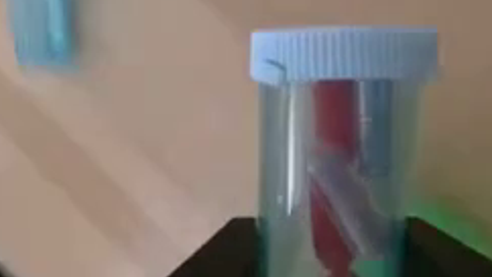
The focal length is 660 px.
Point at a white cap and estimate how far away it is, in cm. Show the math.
Location: (322, 53)
Opposite edges: (250, 57), (437, 52)
Size in pixels = √((437 - 250)² + (57 - 52)²) = 187 px
Real size ≈ 2.6 cm
Depth = focal length · real size / size in pixels = 660 · 2.6 / 187 = 9.2 cm
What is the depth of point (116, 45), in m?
0.27
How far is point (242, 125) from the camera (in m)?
0.26
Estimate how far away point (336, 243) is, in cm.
9.3
